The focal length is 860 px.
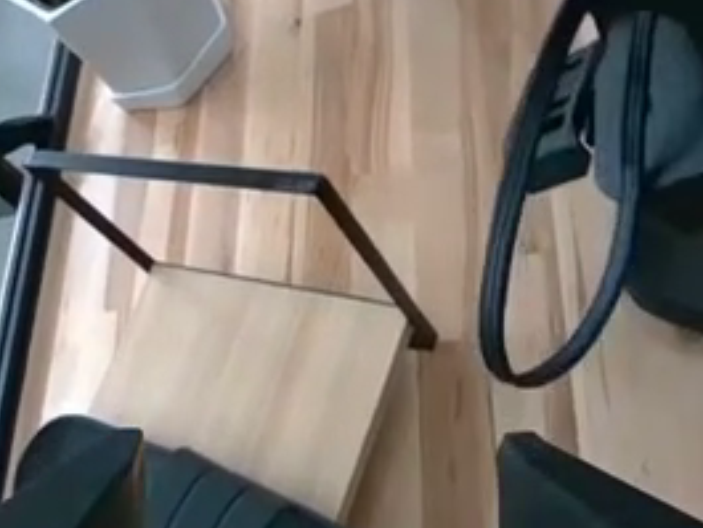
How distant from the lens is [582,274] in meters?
0.530

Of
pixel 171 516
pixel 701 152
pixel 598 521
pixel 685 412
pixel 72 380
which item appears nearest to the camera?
pixel 598 521

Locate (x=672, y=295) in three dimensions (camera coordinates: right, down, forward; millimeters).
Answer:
(168, 18, 476)

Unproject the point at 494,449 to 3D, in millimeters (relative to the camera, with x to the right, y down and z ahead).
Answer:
(81, 107, 499)

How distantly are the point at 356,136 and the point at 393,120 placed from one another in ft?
0.096

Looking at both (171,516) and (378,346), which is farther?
(378,346)

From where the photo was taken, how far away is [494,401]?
513 mm

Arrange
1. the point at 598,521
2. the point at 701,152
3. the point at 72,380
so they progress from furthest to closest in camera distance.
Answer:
1. the point at 72,380
2. the point at 701,152
3. the point at 598,521

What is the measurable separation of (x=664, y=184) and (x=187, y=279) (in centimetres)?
36.1

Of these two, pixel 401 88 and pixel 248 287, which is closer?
pixel 248 287

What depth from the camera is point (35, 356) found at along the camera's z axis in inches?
26.02

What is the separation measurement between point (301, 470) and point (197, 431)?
79 mm

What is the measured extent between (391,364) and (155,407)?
16.1cm

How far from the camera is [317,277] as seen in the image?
1.972 feet

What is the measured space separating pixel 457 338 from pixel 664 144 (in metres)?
0.262

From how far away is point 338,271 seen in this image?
598 millimetres

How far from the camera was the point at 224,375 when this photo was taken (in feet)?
1.757

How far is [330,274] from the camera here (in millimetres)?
598

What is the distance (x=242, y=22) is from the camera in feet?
2.487

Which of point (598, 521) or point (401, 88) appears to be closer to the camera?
point (598, 521)

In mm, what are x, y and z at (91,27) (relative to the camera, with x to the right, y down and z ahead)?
(-196, -177, 641)

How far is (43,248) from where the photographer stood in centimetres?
71.1

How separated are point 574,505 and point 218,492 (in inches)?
14.38
